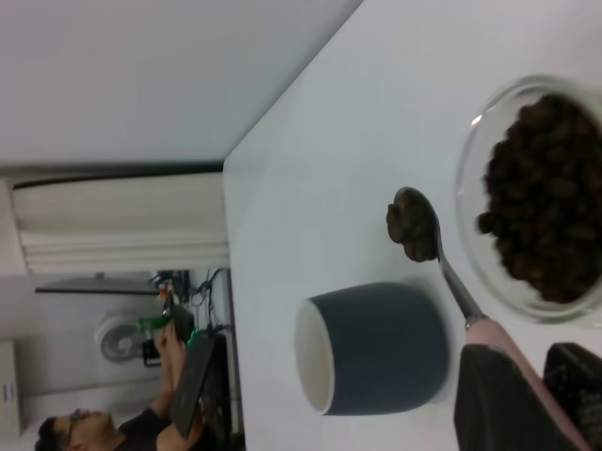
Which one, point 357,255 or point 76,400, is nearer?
point 357,255

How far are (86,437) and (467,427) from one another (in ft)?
7.24

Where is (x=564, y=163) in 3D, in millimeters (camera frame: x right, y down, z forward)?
(95, -24, 203)

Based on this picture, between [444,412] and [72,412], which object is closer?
[444,412]

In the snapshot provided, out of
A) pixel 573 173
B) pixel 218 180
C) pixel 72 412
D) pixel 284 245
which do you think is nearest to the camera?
pixel 573 173

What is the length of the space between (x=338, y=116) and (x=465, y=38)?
0.630ft

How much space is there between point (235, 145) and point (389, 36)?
1.583 ft

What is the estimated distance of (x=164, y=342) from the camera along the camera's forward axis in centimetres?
202.7

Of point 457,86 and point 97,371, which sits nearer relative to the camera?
point 457,86

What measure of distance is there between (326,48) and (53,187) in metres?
0.59

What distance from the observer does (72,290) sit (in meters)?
2.70

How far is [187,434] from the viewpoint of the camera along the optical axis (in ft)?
4.52

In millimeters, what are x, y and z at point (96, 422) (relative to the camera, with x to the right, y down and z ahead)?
(-727, 702, 2107)

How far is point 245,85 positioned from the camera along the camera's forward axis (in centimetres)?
65.4

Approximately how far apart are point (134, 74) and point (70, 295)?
7.919 feet

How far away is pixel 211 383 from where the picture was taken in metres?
1.43

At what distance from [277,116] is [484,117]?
0.49 metres

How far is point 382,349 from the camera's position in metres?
0.37

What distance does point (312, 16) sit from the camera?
506mm

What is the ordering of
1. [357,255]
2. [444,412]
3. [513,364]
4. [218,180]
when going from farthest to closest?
1. [218,180]
2. [357,255]
3. [444,412]
4. [513,364]

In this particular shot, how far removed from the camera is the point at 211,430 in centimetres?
146.9

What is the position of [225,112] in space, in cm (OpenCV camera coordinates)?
(-9.1, -15.3, 74.1)

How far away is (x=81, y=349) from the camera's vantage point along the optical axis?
2.81 metres
